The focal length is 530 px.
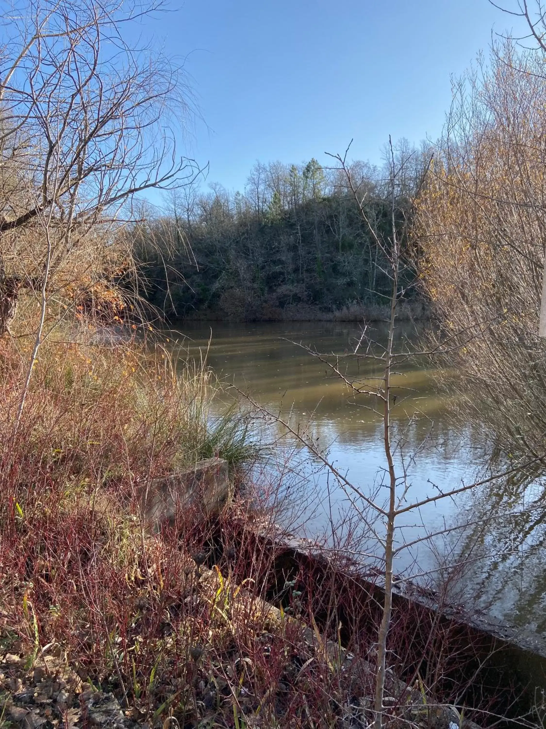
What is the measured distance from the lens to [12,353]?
4820mm

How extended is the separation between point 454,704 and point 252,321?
1251 inches

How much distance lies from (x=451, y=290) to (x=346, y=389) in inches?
181

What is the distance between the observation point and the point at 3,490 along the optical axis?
2711 millimetres

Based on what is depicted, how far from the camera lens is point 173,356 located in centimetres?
1461

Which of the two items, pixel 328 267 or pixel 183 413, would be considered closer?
pixel 183 413

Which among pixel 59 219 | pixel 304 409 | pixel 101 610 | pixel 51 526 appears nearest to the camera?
pixel 101 610

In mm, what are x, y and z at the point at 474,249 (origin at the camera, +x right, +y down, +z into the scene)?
(2083, -1193, 5500)

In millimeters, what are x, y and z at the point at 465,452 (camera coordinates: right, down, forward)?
(2379, 1087, 6559)

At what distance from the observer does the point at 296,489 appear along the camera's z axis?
16.4 ft

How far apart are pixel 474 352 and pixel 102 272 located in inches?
150

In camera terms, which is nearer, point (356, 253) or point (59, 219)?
point (59, 219)

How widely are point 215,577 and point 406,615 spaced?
1050 millimetres

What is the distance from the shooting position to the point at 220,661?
2166mm

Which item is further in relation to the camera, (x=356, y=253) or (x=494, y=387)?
(x=356, y=253)

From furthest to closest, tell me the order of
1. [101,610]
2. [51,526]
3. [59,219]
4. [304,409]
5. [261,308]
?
[261,308], [304,409], [59,219], [51,526], [101,610]

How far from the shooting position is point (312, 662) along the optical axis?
2344 mm

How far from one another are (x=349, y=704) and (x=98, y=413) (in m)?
2.71

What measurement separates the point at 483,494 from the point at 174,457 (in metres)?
3.20

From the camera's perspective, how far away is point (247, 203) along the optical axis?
37.9 m

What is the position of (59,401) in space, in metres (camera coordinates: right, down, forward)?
(-1.65, 0.28, 4.11)

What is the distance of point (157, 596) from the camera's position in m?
2.48

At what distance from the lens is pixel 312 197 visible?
37156 millimetres
